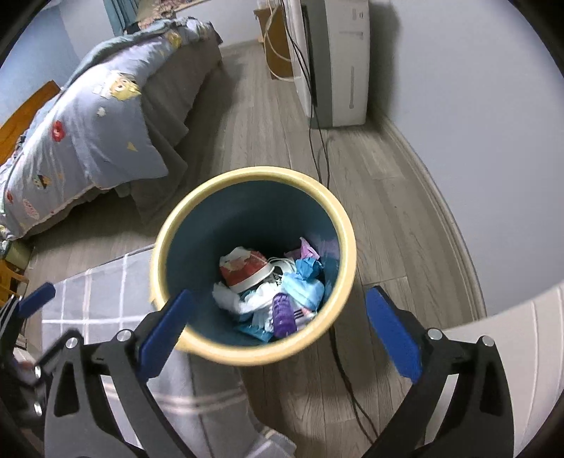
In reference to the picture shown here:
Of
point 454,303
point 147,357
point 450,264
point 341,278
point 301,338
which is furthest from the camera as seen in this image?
point 450,264

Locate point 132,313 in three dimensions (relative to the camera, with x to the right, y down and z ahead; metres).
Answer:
(-0.221, 0.125, 0.254)

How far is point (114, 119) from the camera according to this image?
36.0 cm

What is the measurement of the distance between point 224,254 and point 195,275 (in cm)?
7.9

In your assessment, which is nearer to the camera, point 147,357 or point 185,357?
point 147,357

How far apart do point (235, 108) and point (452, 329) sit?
117.4cm

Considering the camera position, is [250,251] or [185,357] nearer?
[185,357]

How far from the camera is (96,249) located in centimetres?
64.1

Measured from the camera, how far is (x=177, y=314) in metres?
0.088

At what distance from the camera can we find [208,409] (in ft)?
0.634

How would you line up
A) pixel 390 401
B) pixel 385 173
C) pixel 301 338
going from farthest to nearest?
pixel 385 173 → pixel 390 401 → pixel 301 338

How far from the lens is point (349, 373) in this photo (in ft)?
1.176

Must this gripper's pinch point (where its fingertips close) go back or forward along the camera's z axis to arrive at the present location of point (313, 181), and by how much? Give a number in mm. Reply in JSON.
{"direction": "forward", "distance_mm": 147}

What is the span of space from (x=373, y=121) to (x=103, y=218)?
3.975 feet

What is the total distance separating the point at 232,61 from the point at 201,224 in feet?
6.709

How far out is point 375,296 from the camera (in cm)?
9.6

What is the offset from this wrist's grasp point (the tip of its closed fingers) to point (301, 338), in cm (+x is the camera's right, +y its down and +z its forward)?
(2.0, 6.5, 5.6)

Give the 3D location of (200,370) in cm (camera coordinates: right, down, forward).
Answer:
(-10.2, 18.1, 22.6)

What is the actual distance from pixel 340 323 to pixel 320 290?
4.83 inches

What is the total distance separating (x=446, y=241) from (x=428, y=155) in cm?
23.4

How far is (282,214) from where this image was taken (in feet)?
1.155

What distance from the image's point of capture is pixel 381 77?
55.7cm

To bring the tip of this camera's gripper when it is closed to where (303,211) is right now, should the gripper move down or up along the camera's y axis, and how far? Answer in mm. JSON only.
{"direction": "up", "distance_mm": 65}

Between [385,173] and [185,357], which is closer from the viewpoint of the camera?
[185,357]

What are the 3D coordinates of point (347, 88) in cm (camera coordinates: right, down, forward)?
(23.5, -49.2, 60.7)

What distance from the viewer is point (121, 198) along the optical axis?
0.757 metres

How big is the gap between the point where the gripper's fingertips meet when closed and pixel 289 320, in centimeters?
15.8
